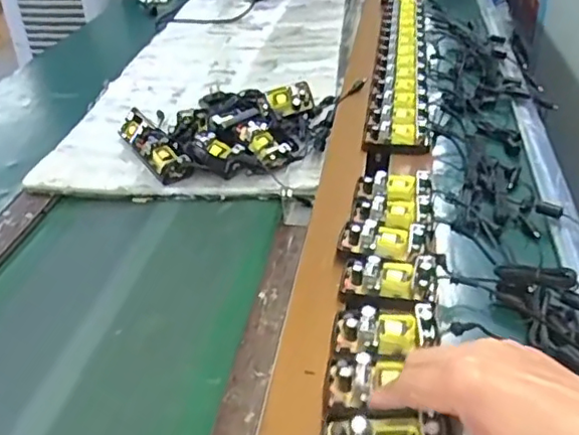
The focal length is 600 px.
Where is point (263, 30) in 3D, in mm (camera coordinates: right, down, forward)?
(-58, -425, 1378)

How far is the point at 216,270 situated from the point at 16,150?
0.481 metres

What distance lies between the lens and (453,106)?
92.7cm

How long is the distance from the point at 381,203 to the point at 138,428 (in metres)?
0.305

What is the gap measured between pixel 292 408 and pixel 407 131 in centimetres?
42.9

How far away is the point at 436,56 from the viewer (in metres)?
0.973

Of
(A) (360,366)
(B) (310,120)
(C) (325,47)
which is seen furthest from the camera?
(C) (325,47)

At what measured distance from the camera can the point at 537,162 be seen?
777mm

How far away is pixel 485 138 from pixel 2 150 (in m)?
0.734

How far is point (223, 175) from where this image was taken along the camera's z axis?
0.790 m

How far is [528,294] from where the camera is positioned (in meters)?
0.574

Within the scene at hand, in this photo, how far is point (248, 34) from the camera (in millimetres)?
1361

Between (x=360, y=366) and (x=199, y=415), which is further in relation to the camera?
(x=199, y=415)

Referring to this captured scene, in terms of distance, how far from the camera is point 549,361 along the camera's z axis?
345 millimetres

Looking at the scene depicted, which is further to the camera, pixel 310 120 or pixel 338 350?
pixel 310 120

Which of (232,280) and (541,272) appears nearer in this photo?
(541,272)

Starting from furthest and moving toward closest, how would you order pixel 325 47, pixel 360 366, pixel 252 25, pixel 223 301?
pixel 252 25, pixel 325 47, pixel 223 301, pixel 360 366

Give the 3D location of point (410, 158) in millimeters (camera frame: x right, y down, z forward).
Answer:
(149, -72, 744)

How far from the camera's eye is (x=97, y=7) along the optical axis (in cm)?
214.4

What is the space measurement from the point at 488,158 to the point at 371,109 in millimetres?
170

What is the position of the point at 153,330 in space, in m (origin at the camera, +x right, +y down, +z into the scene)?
(-0.130, 0.108, 0.575)

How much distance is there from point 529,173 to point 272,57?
0.603m

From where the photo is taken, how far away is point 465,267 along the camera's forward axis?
60.6cm
